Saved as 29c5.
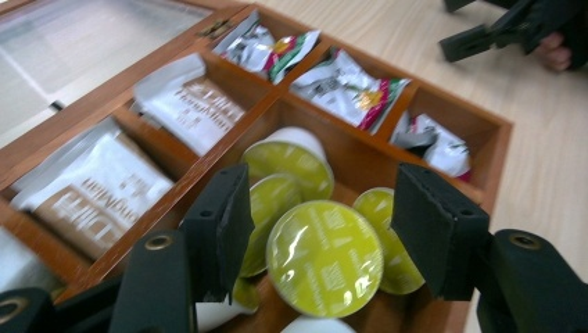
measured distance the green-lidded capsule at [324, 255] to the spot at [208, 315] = 5.5 centimetres
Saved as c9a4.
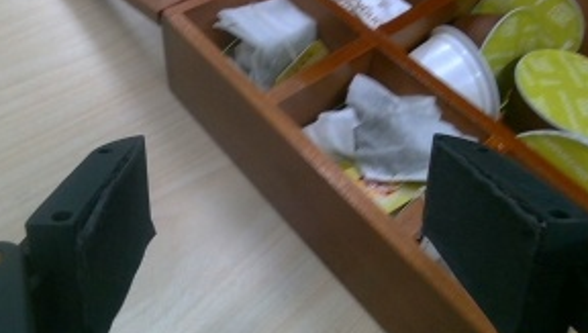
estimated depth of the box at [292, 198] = 17.6 centimetres
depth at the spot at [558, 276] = 7.2 centimetres
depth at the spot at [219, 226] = 18.9 centimetres
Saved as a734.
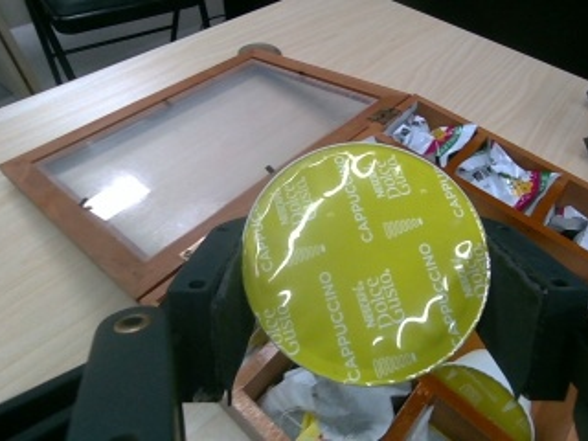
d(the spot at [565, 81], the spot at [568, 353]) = 50.9 centimetres
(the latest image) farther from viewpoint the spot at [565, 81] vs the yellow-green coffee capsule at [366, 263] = the spot at [565, 81]
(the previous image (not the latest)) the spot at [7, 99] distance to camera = 20.3 centimetres
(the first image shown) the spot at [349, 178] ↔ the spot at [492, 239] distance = 12.2 centimetres
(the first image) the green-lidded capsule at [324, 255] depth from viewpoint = 13.7 centimetres
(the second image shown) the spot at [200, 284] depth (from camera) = 17.4 centimetres
